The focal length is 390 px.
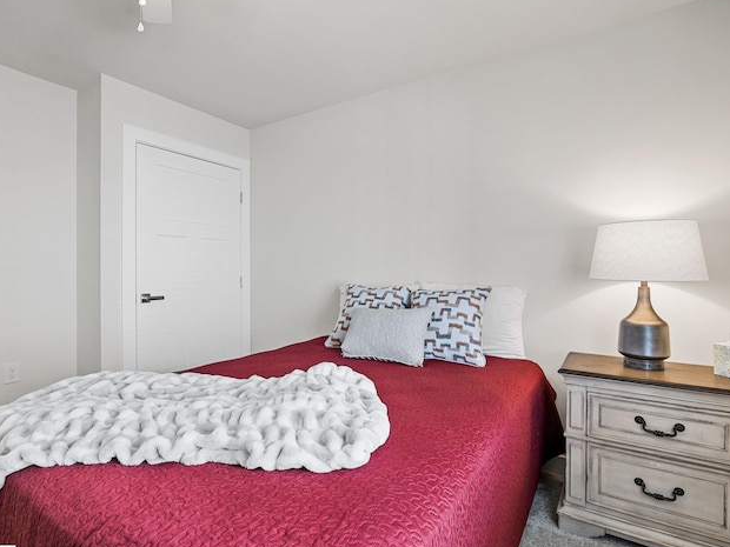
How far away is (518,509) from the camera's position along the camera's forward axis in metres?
1.42

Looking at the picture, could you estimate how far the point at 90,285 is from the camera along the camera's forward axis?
2800 millimetres

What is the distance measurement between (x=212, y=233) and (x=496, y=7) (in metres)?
2.64

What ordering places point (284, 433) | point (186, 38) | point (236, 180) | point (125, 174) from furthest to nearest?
point (236, 180)
point (125, 174)
point (186, 38)
point (284, 433)

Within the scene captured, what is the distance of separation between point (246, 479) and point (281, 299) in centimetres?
265

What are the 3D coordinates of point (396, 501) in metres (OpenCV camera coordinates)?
(0.06, 0.45, 0.78)

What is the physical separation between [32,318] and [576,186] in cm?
356

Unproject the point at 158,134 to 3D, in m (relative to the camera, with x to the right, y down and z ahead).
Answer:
(-1.56, -1.05, 2.99)

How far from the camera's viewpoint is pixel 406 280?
269 cm

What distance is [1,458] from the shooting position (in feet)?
3.07

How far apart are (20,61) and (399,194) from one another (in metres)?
2.57

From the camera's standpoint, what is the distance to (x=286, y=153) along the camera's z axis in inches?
135

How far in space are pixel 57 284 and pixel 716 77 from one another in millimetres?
4075

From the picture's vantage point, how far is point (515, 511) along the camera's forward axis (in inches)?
53.9

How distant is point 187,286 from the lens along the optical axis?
3230 mm

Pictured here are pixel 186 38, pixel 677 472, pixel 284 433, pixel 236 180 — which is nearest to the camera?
pixel 284 433

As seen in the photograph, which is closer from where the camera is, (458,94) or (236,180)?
(458,94)

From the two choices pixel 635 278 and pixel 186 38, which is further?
pixel 186 38

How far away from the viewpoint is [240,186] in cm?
362

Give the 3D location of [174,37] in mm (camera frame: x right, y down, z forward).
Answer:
(-1073, -1336, 2230)

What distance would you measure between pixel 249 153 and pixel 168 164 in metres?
0.80

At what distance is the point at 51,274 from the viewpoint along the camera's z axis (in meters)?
2.81

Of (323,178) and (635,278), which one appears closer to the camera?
(635,278)
